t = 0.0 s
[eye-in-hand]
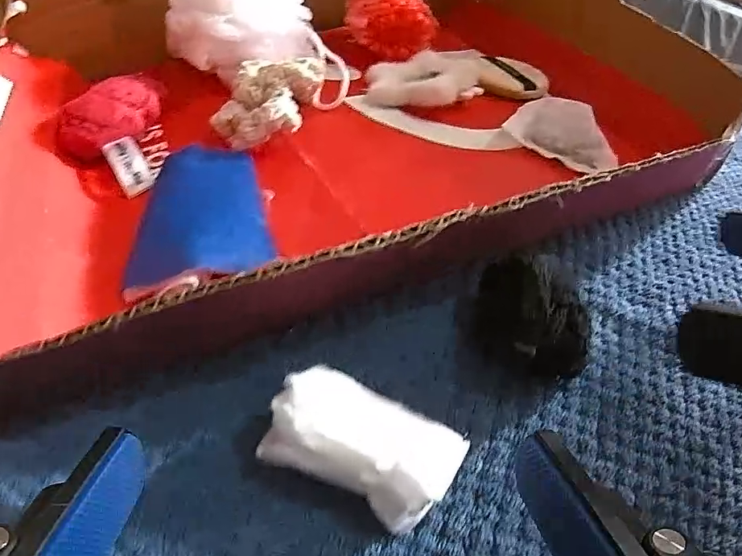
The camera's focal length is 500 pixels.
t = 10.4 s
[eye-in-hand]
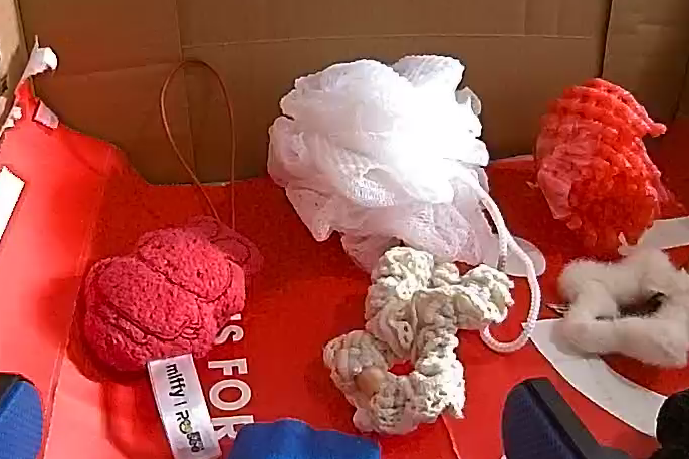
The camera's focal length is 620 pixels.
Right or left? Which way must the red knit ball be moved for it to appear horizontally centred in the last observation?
right
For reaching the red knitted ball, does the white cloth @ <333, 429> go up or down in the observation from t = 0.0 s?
up
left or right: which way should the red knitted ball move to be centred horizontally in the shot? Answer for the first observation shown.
right
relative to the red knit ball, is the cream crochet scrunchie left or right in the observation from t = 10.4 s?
right
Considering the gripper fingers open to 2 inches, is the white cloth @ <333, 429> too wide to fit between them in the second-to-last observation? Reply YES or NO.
NO
